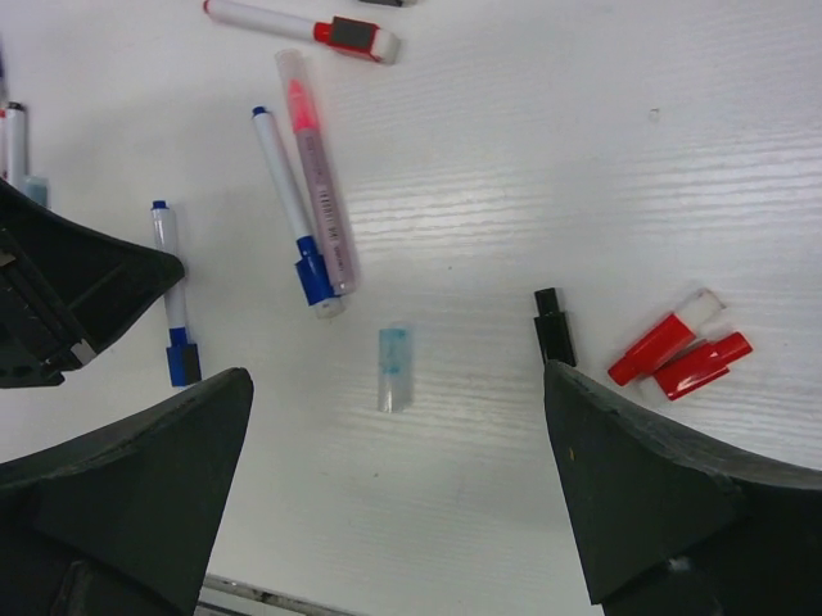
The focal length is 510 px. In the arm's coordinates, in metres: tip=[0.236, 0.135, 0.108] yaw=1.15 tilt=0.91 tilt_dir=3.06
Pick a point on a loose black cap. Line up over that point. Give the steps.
Loose black cap: at (555, 327)
Where the gripper would land: (475, 348)
Gap right in the image ≈ 0.036 m
Gap up in the image ≈ 0.011 m
Image right, in the arm's axes = (cos(yaw), sin(yaw)) = (cos(1.15), sin(1.15)) = (0.408, 0.913)
Image up, in the arm's axes = (-sin(yaw), cos(yaw)) = (-0.913, 0.408)
Move = gap right × image right + gap up × image up = 0.036 × (0.408, 0.913) + 0.011 × (-0.913, 0.408) = (0.005, 0.037) m
New position = tip + move = (0.236, 0.135) + (0.005, 0.037) = (0.241, 0.172) m
Length of the move = √(0.005² + 0.037²) = 0.037 m
Lined up to begin with (within 0.02 m)? 0.037 ≥ 0.02, so no
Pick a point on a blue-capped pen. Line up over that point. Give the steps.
Blue-capped pen: at (285, 200)
Where the gripper would land: (475, 348)
Gap right in the image ≈ -0.093 m
Gap up in the image ≈ 0.071 m
Image right, in the arm's axes = (cos(yaw), sin(yaw)) = (cos(1.15), sin(1.15)) = (0.408, 0.913)
Image up, in the arm's axes = (-sin(yaw), cos(yaw)) = (-0.913, 0.408)
Move = gap right × image right + gap up × image up = -0.093 × (0.408, 0.913) + 0.071 × (-0.913, 0.408) = (-0.103, -0.056) m
New position = tip + move = (0.236, 0.135) + (-0.103, -0.056) = (0.133, 0.079) m
Length of the move = √((-0.103)² + (-0.056)²) = 0.117 m
Lined up to begin with (within 0.02 m)? 0.117 ≥ 0.02, so no
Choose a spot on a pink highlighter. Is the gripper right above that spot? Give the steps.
Pink highlighter: at (319, 181)
Where the gripper would land: (475, 348)
Gap right in the image ≈ -0.072 m
Gap up in the image ≈ 0.078 m
Image right, in the arm's axes = (cos(yaw), sin(yaw)) = (cos(1.15), sin(1.15)) = (0.408, 0.913)
Image up, in the arm's axes = (-sin(yaw), cos(yaw)) = (-0.913, 0.408)
Move = gap right × image right + gap up × image up = -0.072 × (0.408, 0.913) + 0.078 × (-0.913, 0.408) = (-0.101, -0.034) m
New position = tip + move = (0.236, 0.135) + (-0.101, -0.034) = (0.135, 0.101) m
Length of the move = √((-0.101)² + (-0.034)²) = 0.107 m
Lined up (within 0.02 m)? 0.107 ≥ 0.02, so no
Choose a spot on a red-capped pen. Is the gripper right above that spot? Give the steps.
Red-capped pen: at (303, 23)
Where the gripper would land: (475, 348)
Gap right in the image ≈ -0.078 m
Gap up in the image ≈ 0.152 m
Image right, in the arm's axes = (cos(yaw), sin(yaw)) = (cos(1.15), sin(1.15)) = (0.408, 0.913)
Image up, in the arm's axes = (-sin(yaw), cos(yaw)) = (-0.913, 0.408)
Move = gap right × image right + gap up × image up = -0.078 × (0.408, 0.913) + 0.152 × (-0.913, 0.408) = (-0.171, -0.009) m
New position = tip + move = (0.236, 0.135) + (-0.171, -0.009) = (0.065, 0.126) m
Length of the move = √((-0.171)² + (-0.009)²) = 0.171 m
Lined up (within 0.02 m)? 0.171 ≥ 0.02, so no
